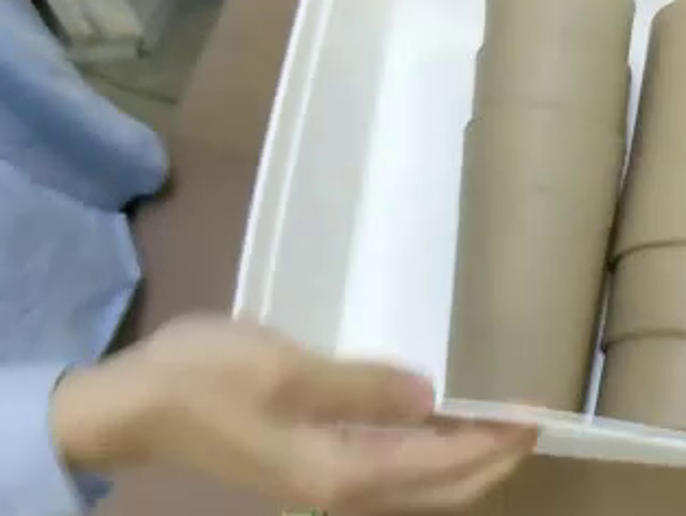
Give a pixel on the basket, and its distance along the optical axis in centimeters. Answer: column 315, row 119, 37cm
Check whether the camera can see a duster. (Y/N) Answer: N
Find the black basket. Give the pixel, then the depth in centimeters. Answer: not in this picture
